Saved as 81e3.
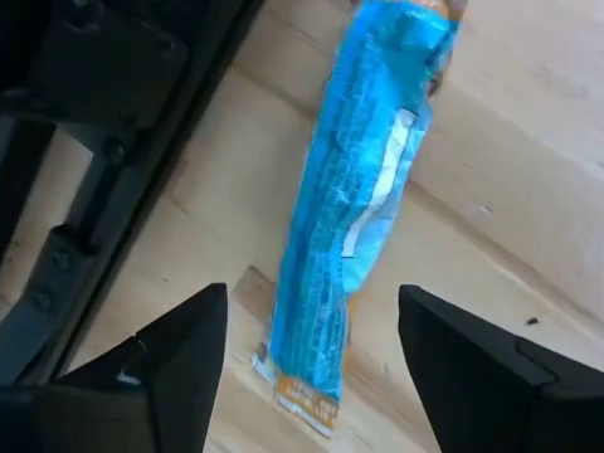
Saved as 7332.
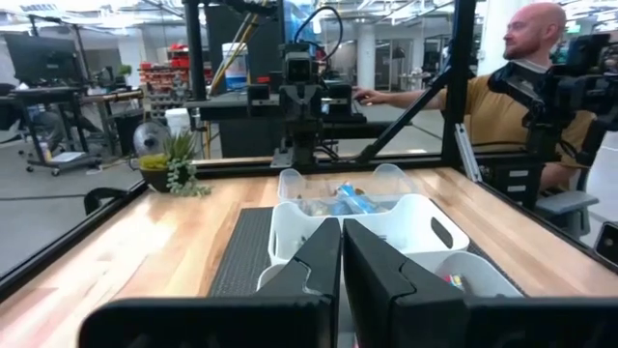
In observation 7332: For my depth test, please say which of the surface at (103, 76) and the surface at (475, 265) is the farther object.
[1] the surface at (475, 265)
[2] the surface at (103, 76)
2
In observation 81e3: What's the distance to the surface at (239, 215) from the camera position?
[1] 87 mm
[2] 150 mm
2
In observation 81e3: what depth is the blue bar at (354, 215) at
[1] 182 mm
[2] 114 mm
2
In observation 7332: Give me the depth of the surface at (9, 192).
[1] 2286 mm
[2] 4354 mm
1
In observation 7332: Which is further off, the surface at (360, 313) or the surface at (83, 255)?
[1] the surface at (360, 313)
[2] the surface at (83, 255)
2
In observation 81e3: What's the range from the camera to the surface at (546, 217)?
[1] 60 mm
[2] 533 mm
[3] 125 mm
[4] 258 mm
3
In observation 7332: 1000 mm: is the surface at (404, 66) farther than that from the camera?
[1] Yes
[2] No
1
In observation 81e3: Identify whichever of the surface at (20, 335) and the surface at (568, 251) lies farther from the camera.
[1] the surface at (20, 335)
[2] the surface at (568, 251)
1
